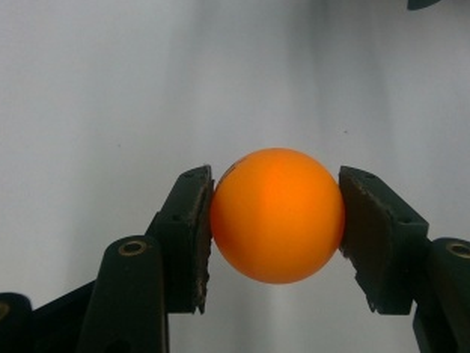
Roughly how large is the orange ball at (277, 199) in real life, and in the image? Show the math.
Actual size: about 3.4 cm
Edges: (277, 148), (277, 282)
Size in pixels = 282 - 148 = 134 px
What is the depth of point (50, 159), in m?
0.204
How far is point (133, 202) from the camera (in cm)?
19.1
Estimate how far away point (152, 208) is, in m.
0.189
